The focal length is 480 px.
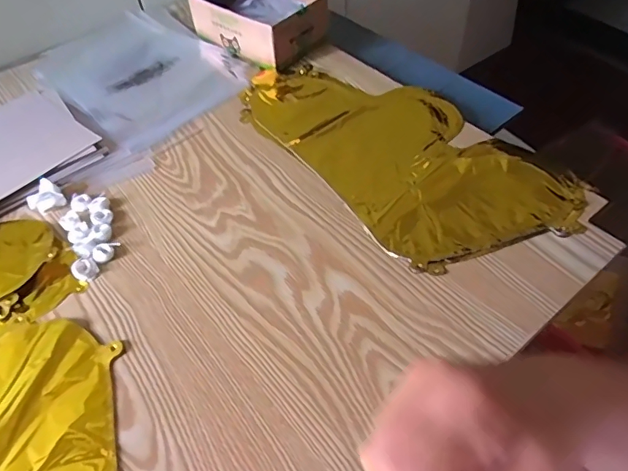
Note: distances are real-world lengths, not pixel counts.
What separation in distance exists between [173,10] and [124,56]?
0.643 ft

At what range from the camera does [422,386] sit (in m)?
0.21

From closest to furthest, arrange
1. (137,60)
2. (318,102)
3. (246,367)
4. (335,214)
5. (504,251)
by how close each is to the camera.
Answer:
1. (246,367)
2. (504,251)
3. (335,214)
4. (318,102)
5. (137,60)

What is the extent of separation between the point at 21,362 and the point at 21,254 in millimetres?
129

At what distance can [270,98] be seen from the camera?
2.186 feet

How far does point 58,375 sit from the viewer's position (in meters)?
0.42

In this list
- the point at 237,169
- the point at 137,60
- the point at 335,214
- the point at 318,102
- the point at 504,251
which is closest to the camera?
the point at 504,251

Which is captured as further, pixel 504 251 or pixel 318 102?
pixel 318 102

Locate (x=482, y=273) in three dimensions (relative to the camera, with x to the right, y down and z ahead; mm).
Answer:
(164, 37, 467)

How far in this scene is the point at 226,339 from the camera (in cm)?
43.7

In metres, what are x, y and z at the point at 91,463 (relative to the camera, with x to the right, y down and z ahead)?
(-0.173, 0.177, 0.373)

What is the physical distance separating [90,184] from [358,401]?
401mm

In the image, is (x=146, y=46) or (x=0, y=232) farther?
(x=146, y=46)

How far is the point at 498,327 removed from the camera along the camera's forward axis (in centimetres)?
43.0

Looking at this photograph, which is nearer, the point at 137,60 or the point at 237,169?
the point at 237,169

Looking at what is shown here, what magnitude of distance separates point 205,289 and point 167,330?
54 millimetres

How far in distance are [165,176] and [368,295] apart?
29.4 centimetres

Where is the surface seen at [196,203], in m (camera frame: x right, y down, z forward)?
(-0.135, -0.036, 0.552)

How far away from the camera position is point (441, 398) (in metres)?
0.20

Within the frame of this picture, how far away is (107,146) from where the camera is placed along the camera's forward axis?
61.2 cm

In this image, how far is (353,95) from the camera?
25.90 inches

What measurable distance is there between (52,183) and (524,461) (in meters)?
0.55

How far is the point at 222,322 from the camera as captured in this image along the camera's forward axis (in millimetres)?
450
